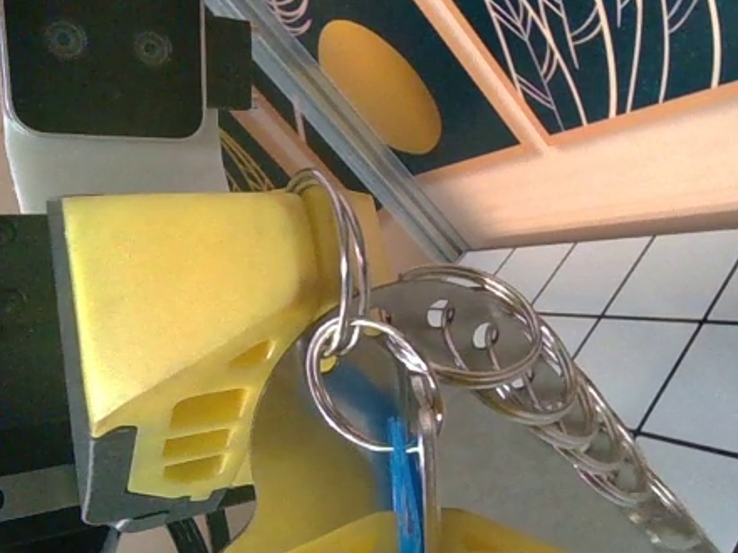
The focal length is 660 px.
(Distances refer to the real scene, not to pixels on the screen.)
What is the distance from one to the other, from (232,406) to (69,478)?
0.219 feet

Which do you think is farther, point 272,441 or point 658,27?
point 658,27

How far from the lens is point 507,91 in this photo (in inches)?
24.36

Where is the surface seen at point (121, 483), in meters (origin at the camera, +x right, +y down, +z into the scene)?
(-0.037, 0.031, 0.101)

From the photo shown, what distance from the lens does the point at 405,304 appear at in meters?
0.10

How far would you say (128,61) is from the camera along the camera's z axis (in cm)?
15.4

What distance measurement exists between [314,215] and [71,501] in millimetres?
96

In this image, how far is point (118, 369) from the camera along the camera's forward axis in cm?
8.5

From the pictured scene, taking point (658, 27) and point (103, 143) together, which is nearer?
point (103, 143)

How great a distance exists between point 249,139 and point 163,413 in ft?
2.44

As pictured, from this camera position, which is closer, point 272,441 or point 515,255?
point 272,441

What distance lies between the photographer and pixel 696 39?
1.475 ft

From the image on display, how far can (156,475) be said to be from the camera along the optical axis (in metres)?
0.10

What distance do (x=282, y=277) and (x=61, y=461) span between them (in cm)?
8.9

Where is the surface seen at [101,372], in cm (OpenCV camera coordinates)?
(-3.4, 1.2, 8.5)

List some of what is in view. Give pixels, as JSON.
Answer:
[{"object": "small metal ring", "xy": [369, 384]}]

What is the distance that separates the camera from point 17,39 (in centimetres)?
14.3

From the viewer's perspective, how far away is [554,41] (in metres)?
0.54
